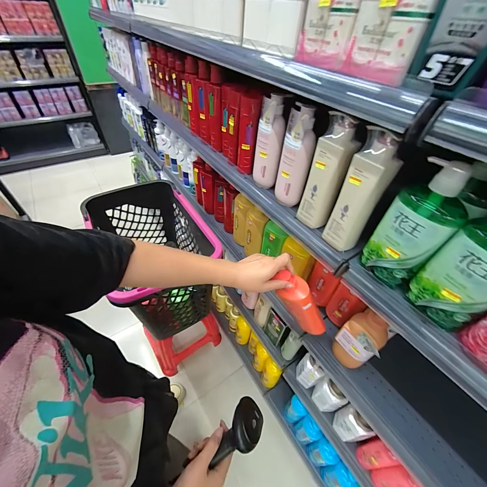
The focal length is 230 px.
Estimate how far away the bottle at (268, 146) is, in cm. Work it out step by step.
Edge pixels: (276, 93), (263, 188)
Actual size ≈ 23.5 cm
Size in the image = √((276 - 263)² + (188 - 93)²) = 96 px
Distance from the camera = focal length × actual size / size in the image = 230 × 23.5 / 96 = 56.3 cm
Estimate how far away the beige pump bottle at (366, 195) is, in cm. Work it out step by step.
Edge pixels: (391, 132), (335, 249)
Actual size ≈ 24.1 cm
Size in the image = √((391 - 335)² + (249 - 132)²) = 130 px
Distance from the camera = focal length × actual size / size in the image = 230 × 24.1 / 130 = 42.6 cm
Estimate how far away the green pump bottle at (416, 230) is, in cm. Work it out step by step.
Edge pixels: (470, 165), (376, 277)
Actual size ≈ 23.7 cm
Size in the image = √((470 - 376)² + (277 - 165)²) = 146 px
Distance from the camera = focal length × actual size / size in the image = 230 × 23.7 / 146 = 37.3 cm
